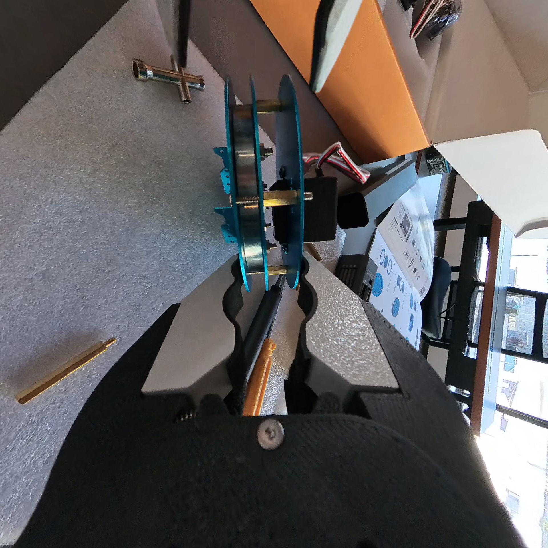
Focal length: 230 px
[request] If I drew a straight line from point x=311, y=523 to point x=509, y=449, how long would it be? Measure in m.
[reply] 3.61
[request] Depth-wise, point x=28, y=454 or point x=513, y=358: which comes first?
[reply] point x=28, y=454
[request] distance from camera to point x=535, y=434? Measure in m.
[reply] 2.17
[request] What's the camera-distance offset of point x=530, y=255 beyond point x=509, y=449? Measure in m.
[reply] 0.35
